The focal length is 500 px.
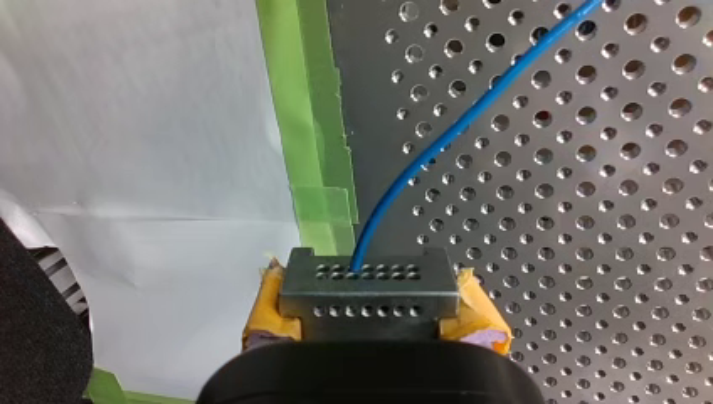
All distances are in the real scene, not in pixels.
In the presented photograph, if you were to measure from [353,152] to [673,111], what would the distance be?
162mm

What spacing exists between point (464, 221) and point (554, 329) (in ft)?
0.299

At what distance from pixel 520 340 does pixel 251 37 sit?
24.7cm

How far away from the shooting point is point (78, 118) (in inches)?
14.52

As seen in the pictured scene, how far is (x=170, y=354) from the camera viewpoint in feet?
1.514

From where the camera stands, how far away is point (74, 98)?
0.360 m

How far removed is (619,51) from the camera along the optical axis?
231 millimetres

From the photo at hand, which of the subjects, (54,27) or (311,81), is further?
(54,27)

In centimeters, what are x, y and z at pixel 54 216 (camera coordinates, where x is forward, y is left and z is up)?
(44.3, 26.5, 0.0)

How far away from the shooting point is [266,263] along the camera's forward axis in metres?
0.362

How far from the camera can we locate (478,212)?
0.292 meters

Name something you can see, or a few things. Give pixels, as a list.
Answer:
- blue cable (421, 165)

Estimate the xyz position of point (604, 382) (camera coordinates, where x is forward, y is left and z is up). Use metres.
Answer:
(0.325, -0.157, -0.106)

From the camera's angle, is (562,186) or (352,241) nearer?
(562,186)

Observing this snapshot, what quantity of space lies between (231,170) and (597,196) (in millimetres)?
222

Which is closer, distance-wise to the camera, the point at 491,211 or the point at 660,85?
the point at 660,85

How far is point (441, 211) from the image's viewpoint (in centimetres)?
29.8

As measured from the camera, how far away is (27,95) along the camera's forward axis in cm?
37.3
